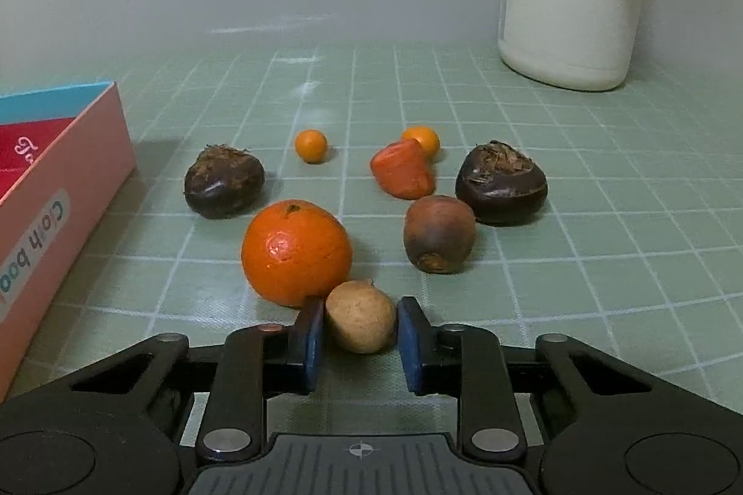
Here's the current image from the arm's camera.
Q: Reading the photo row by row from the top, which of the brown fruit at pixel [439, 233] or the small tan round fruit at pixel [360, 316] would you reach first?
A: the brown fruit
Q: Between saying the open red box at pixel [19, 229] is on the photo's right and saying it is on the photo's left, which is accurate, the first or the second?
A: the second
